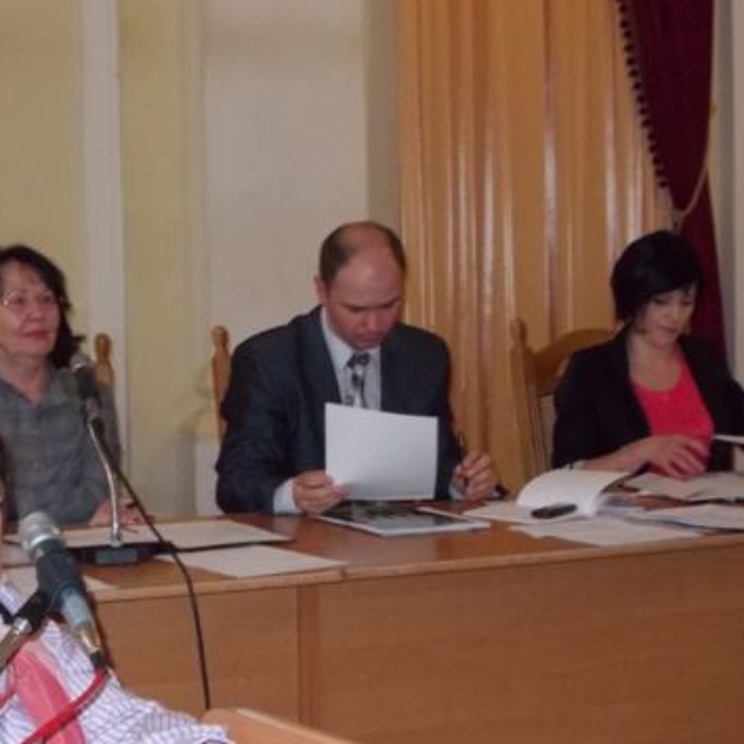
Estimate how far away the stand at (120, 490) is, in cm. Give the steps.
Opposite edges: (87, 399), (162, 551)
True size ~ 29.7 cm
Apparent size = sqrt((162 - 87)**2 + (551 - 399)**2) = 169 px
Focal length ~ 2110 px
Depth = focal length * true size / apparent size = 2110 * 29.7 / 169 = 370.8 cm
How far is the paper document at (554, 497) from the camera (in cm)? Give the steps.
Opposite edges: (465, 515), (626, 475)
True size ~ 32.5 cm
Apparent size = sqrt((626 - 465)**2 + (515 - 475)**2) = 166 px
Depth = focal length * true size / apparent size = 2110 * 32.5 / 166 = 413.1 cm
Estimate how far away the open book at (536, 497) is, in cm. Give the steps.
Opposite edges: (466, 511), (607, 489)
True size ~ 28.0 cm
Apparent size = sqrt((607 - 466)**2 + (511 - 489)**2) = 143 px
Depth = focal length * true size / apparent size = 2110 * 28.0 / 143 = 413.1 cm
